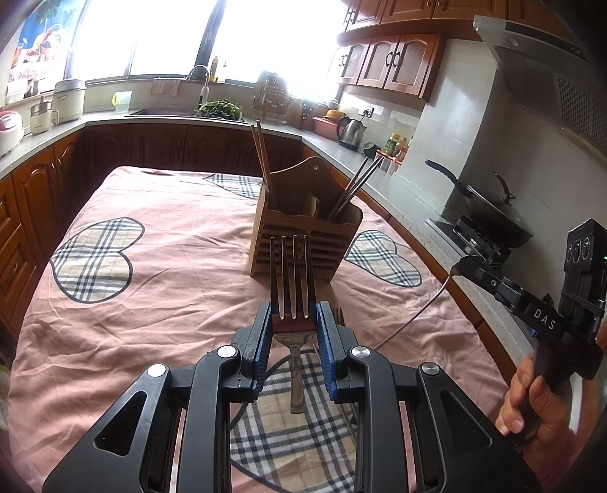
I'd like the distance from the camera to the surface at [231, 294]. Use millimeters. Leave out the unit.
318
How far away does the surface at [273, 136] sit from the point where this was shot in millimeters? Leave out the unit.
1325
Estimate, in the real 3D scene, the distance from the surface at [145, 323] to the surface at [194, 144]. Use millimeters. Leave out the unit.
1279
